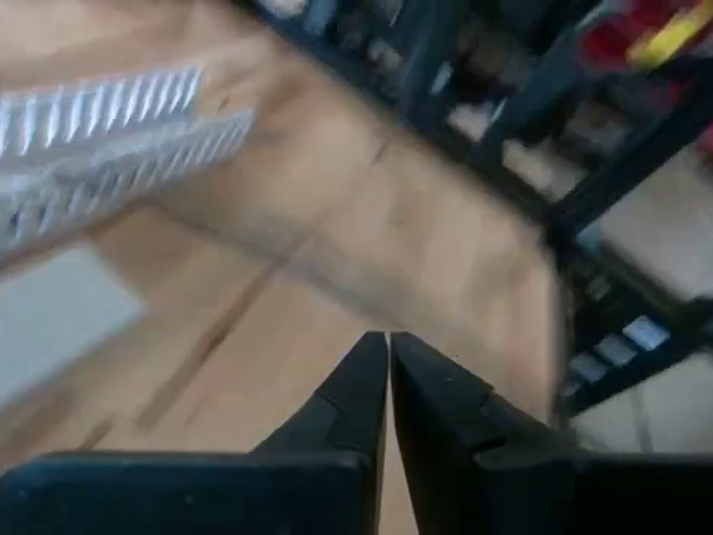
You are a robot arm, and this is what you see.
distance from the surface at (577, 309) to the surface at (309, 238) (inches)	16.3
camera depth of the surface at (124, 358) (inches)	8.7
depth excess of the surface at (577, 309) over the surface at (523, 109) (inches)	13.6
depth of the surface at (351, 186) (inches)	16.4
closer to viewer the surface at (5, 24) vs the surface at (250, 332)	surface at (250, 332)
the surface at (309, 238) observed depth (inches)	13.6
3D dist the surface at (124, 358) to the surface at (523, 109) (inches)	9.5
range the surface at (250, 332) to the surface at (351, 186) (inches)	7.5
